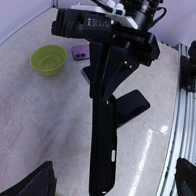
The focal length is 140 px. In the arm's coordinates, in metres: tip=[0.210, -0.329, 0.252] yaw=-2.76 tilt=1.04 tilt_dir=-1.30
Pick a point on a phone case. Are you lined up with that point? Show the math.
Phone case: pixel (103, 151)
Spot straight below the gripper: (102, 174)
Offset right in the picture ≈ 0.000 m
Offset up in the picture ≈ 0.030 m
Picture right, in the arm's axes = (cos(yaw), sin(yaw)) = (cos(-2.76), sin(-2.76)) = (-0.928, -0.372)
Picture up, in the arm's axes = (-sin(yaw), cos(yaw)) = (0.372, -0.928)
Move = offset right · picture right + offset up · picture up = 0.000 · (-0.928, -0.372) + 0.030 · (0.372, -0.928) = (0.011, -0.028) m
Target = tip + move = (0.210, -0.329) + (0.011, -0.028) = (0.221, -0.357) m
Distance to move = √(0.011² + (-0.028)²) = 0.030 m
Lined up (within 0.02 m)? 0.030 ≥ 0.02, so no
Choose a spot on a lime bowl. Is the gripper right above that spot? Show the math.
Lime bowl: pixel (48, 60)
Spot straight below the gripper: (102, 174)
Offset right in the picture ≈ -0.172 m
Offset up in the picture ≈ 0.329 m
Picture right, in the arm's axes = (cos(yaw), sin(yaw)) = (cos(-2.76), sin(-2.76)) = (-0.928, -0.372)
Picture up, in the arm's axes = (-sin(yaw), cos(yaw)) = (0.372, -0.928)
Move = offset right · picture right + offset up · picture up = -0.172 · (-0.928, -0.372) + 0.329 · (0.372, -0.928) = (0.282, -0.241) m
Target = tip + move = (0.210, -0.329) + (0.282, -0.241) = (0.492, -0.570) m
Distance to move = √(0.282² + (-0.241)²) = 0.371 m
Lined up (within 0.02 m)? 0.371 ≥ 0.02, so no
